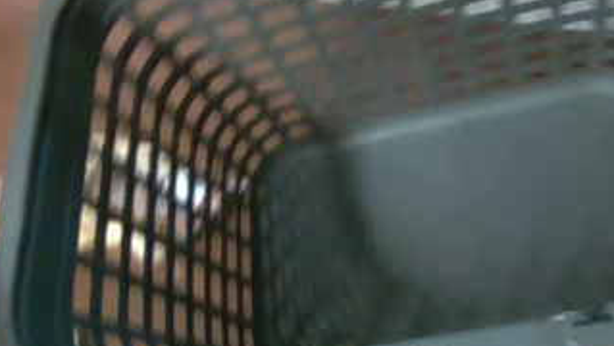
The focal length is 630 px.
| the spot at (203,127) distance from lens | 0.508 m |
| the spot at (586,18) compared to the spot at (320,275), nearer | the spot at (586,18) |
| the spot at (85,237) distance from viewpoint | 0.399 m |
